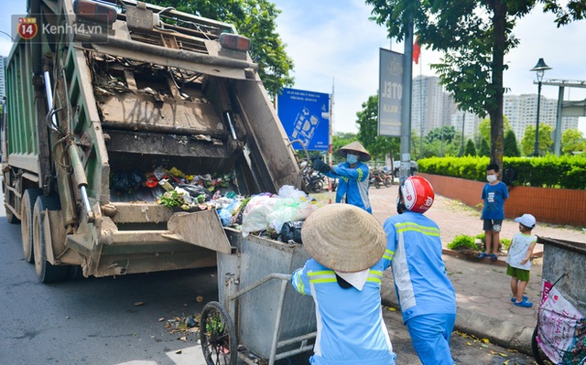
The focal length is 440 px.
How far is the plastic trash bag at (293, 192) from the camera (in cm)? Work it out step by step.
Endpoints: (277, 191), (306, 194)
Actual size: about 26.1 cm
Apparent size = sqrt((306 - 277)^2 + (194 - 191)^2) = 29 px
Depth = focal length * actual size / apparent size = 440 * 26.1 / 29 = 396.0 cm
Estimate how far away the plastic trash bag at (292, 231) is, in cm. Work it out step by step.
Endpoints: (278, 234), (301, 234)
Actual size: about 13.9 cm
Apparent size = 301 - 278 = 23 px
Depth = focal length * actual size / apparent size = 440 * 13.9 / 23 = 265.9 cm
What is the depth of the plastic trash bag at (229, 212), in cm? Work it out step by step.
Endpoints: (234, 198), (225, 226)
Actual size: about 22.7 cm
Apparent size = sqrt((234 - 225)^2 + (226 - 198)^2) = 29 px
Depth = focal length * actual size / apparent size = 440 * 22.7 / 29 = 344.4 cm
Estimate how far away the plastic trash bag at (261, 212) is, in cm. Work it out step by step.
Endpoints: (262, 194), (246, 236)
Actual size: about 30.6 cm
Apparent size = sqrt((262 - 246)^2 + (236 - 194)^2) = 45 px
Depth = focal length * actual size / apparent size = 440 * 30.6 / 45 = 299.2 cm
